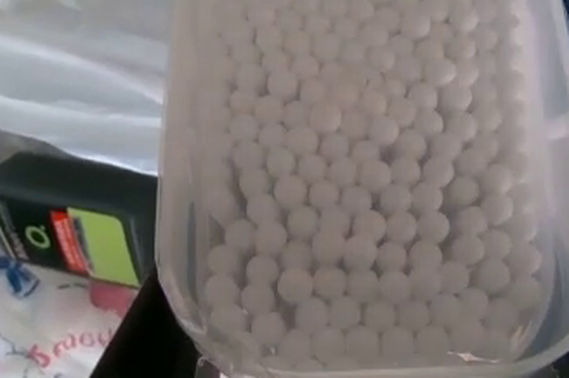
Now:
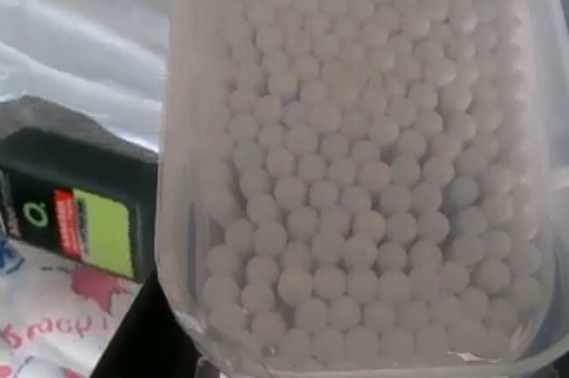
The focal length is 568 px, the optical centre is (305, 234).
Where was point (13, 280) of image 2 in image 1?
[32, 301]
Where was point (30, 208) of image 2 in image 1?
[31, 232]
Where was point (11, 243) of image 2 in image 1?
[25, 266]
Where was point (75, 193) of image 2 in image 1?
[70, 212]
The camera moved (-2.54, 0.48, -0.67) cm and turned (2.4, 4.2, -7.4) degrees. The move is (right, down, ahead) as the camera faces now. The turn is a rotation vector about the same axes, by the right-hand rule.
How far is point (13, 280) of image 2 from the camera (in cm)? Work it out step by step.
Same point in image 1: (32, 301)
Lens distortion: small
Without the rotation = (32, 301) rotated by (-2.4, -4.2, 7.4) degrees = (-31, 288)
Shift in x = -31 − 13 = -44 px
Pixels from centre = -31 − 305 = -336 px
Depth = (focal length × move right − pixels from centre × move ahead) ÷ shift = (568 × (-2.54) − (-336) × (-0.67)) ÷ (-44) = (-1442.72 − 225.12) ÷ (-44) = -1667.84 ÷ (-44) = 37.9 cm
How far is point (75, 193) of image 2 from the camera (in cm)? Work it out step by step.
Same point in image 1: (70, 212)
Lens distortion: small
Without the rotation = (70, 212) rotated by (-2.4, -4.2, 7.4) degrees = (24, 202)
Shift in x = 24 − 75 = -51 px
Pixels from centre = 24 − 305 = -281 px
Depth = (focal length × move right − pixels from centre × move ahead) ÷ shift = (568 × (-2.54) − (-281) × (-0.67)) ÷ (-51) = (-1442.72 − 188.27) ÷ (-51) = -1630.99 ÷ (-51) = 32.0 cm
